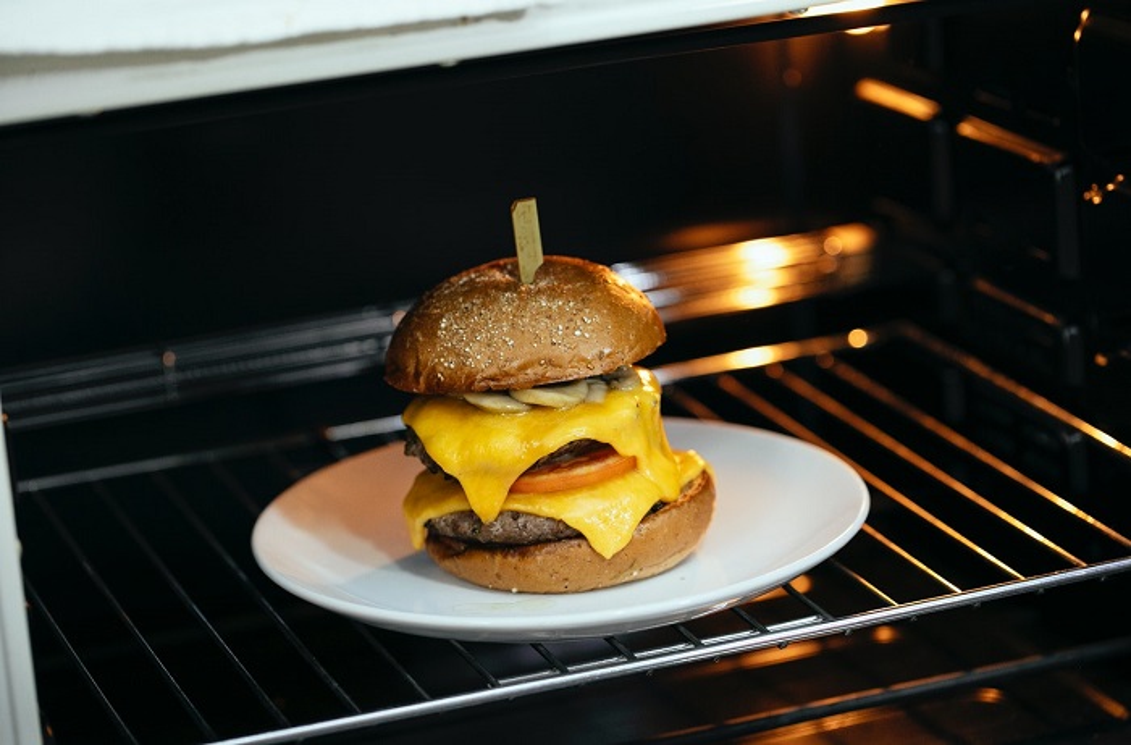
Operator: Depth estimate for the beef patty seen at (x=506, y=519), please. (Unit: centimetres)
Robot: 95.4
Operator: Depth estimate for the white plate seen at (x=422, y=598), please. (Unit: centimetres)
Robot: 96.5
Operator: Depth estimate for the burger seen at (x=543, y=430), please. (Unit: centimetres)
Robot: 95.2
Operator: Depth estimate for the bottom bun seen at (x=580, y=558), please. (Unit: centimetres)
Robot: 94.5
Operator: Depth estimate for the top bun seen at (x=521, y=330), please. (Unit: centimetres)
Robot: 94.0
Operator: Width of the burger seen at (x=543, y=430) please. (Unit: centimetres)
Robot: 11.2
